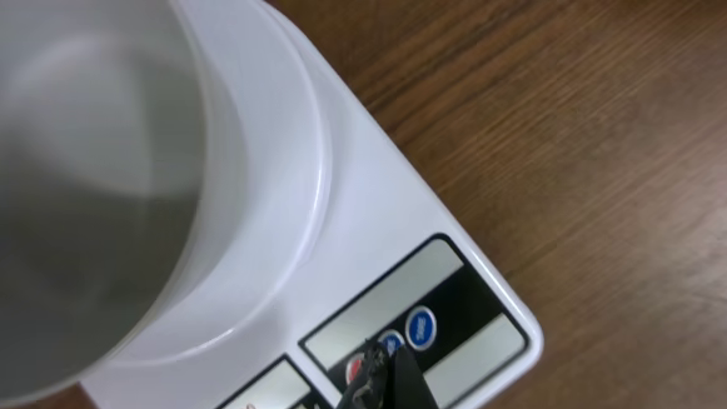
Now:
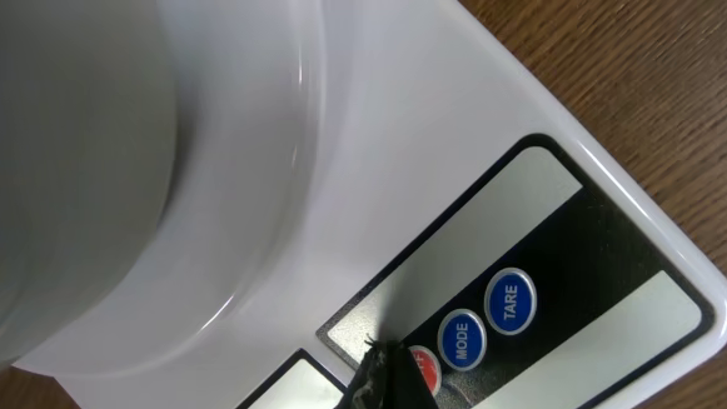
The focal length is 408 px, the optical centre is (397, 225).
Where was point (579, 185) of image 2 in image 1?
[462, 263]
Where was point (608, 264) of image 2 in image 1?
[475, 308]
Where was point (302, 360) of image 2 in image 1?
[284, 361]
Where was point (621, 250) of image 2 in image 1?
[482, 301]
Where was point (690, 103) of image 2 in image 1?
[526, 223]
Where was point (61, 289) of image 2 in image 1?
[142, 298]
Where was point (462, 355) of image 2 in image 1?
hidden
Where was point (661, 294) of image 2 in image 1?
[501, 328]
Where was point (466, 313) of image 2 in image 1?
[394, 333]
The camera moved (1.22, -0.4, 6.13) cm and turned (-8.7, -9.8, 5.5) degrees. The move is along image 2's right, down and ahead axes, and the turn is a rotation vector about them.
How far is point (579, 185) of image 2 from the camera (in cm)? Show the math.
Same point in image 1: (462, 263)
Lens distortion: small
Corrected for the turn = (462, 263) rotated by (8.7, 9.8, -5.5) degrees = (537, 191)
Parallax in x = 537 - 579 = -42 px
Pixels from centre = 537 - 397 = 140 px
Depth = (focal length · move right - pixels from centre · move ahead) / parallax = (408 · 1.22 - 140 · 6.13) / (-42) = (497.76 - 858.2) / (-42) = -360.44 / (-42) = 8.6 cm
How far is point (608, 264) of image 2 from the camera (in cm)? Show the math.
Same point in image 1: (475, 308)
Lens distortion: small
Corrected for the turn = (475, 308) rotated by (8.7, 9.8, -5.5) degrees = (553, 236)
Parallax in x = 553 - 608 = -55 px
Pixels from centre = 553 - 397 = 156 px
Depth = (focal length · move right - pixels from centre · move ahead) / parallax = (408 · 1.22 - 156 · 6.13) / (-55) = (497.76 - 956.28) / (-55) = -458.52 / (-55) = 8.3 cm
